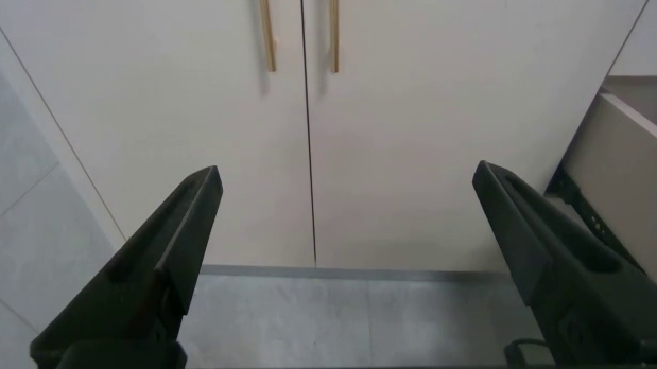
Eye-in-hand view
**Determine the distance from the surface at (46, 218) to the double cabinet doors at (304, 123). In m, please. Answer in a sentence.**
Measured in 3D, the distance from the surface at (46, 218) to the double cabinet doors at (304, 123) is 0.461m.

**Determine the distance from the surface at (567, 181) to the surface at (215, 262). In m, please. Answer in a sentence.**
Measured in 3D, the distance from the surface at (567, 181) to the surface at (215, 262) is 0.707m.

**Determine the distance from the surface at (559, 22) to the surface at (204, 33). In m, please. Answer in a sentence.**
Measured in 3D, the distance from the surface at (559, 22) to the surface at (204, 33) is 0.442m.

